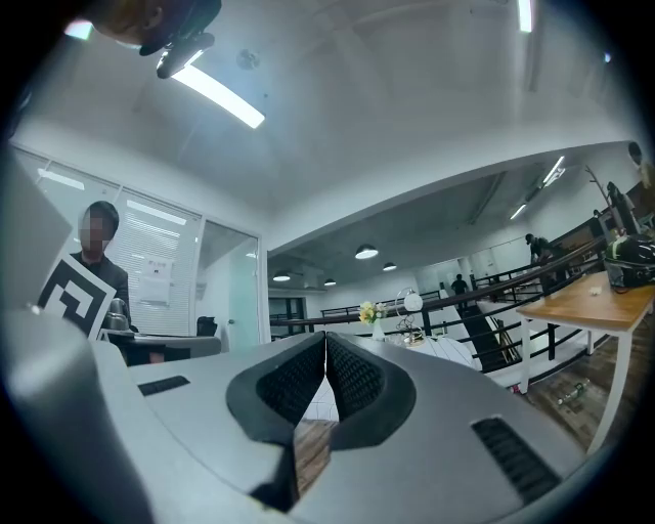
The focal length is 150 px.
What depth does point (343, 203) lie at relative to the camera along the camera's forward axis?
188.9 centimetres

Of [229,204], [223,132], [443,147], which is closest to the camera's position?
[443,147]

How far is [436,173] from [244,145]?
2454 millimetres

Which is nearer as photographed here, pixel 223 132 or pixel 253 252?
pixel 223 132

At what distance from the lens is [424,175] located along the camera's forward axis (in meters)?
1.384

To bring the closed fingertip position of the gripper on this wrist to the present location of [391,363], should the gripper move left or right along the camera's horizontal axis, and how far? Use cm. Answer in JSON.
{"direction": "right", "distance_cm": 3.6}

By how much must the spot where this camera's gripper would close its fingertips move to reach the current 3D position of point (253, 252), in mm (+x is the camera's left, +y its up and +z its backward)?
(1161, 154, -2227)

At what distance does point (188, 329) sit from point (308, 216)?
205.4 cm

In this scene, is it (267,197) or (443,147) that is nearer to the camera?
(443,147)

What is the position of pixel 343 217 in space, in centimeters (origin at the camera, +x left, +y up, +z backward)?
(-20.6, 50.1, -183.9)

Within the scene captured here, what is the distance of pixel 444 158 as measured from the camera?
1.276m

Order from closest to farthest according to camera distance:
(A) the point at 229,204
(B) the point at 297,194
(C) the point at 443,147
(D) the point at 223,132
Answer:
(C) the point at 443,147
(D) the point at 223,132
(A) the point at 229,204
(B) the point at 297,194

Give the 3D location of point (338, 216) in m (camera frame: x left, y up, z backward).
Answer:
(-0.147, 0.525, -1.882)

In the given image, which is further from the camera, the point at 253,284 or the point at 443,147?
the point at 253,284

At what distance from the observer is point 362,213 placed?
178.4cm

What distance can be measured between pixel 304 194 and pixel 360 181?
941mm

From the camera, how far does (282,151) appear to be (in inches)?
77.17

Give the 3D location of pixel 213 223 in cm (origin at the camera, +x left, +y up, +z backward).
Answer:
(151.7, 47.0, -178.1)

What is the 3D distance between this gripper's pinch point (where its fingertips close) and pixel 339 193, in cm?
207.3

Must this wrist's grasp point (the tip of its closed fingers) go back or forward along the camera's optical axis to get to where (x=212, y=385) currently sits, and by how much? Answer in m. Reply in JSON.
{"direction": "back", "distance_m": 0.068}

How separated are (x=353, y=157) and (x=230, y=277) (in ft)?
8.100

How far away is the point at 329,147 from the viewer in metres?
1.969

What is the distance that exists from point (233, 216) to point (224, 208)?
180 millimetres

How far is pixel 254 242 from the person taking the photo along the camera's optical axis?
2.355m

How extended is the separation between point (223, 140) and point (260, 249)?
168.2cm

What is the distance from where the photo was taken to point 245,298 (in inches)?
84.31

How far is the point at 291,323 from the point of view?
2037 millimetres
